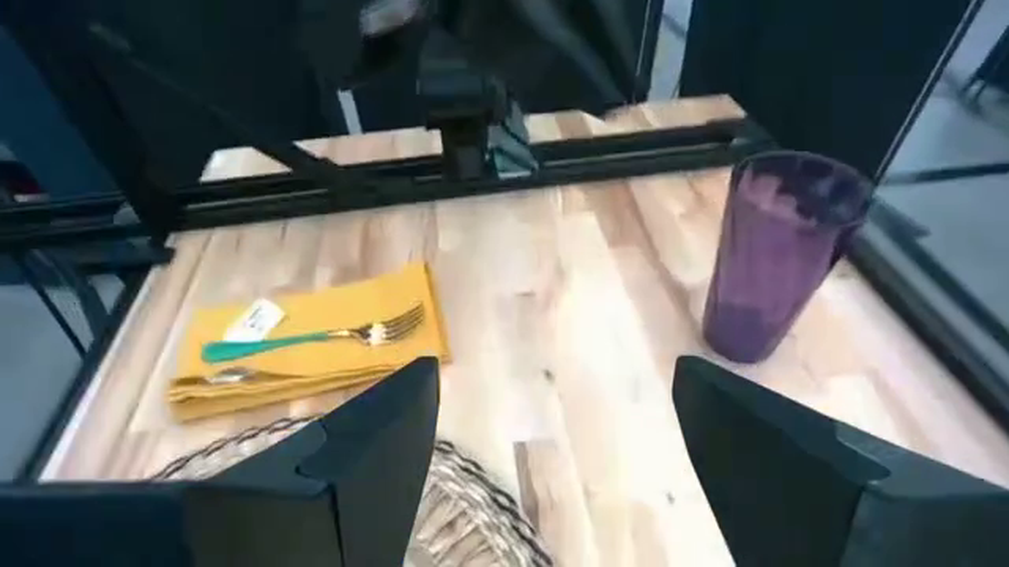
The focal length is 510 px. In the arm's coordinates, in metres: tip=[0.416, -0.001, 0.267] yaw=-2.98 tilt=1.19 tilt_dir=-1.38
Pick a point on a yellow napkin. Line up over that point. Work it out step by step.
Yellow napkin: pixel (300, 370)
Spot straight below the gripper: below the image
Gap right in the image ≈ -0.203 m
Gap up in the image ≈ 0.203 m
Image right, in the arm's axes = (cos(yaw), sin(yaw)) = (cos(-2.98), sin(-2.98)) = (-0.987, -0.161)
Image up, in the arm's axes = (-sin(yaw), cos(yaw)) = (0.161, -0.987)
Move = gap right * image right + gap up * image up = -0.203 * (-0.987, -0.161) + 0.203 * (0.161, -0.987) = (0.233, -0.168) m
New position = tip + move = (0.416, -0.001) + (0.233, -0.168) = (0.649, -0.169) m
Distance to move = sqrt(0.233^2 + (-0.168)^2) = 0.287 m
Lined up already (within 0.02 m)? 0.287 >= 0.02, so no
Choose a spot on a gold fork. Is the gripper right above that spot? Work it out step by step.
Gold fork: pixel (387, 331)
Spot straight below the gripper: below the image
Gap right in the image ≈ -0.136 m
Gap up in the image ≈ 0.245 m
Image right, in the arm's axes = (cos(yaw), sin(yaw)) = (cos(-2.98), sin(-2.98)) = (-0.987, -0.161)
Image up, in the arm's axes = (-sin(yaw), cos(yaw)) = (0.161, -0.987)
Move = gap right * image right + gap up * image up = -0.136 * (-0.987, -0.161) + 0.245 * (0.161, -0.987) = (0.174, -0.220) m
New position = tip + move = (0.416, -0.001) + (0.174, -0.220) = (0.590, -0.221) m
Distance to move = sqrt(0.174^2 + (-0.220)^2) = 0.280 m
Lined up (within 0.02 m)? 0.280 >= 0.02, so no
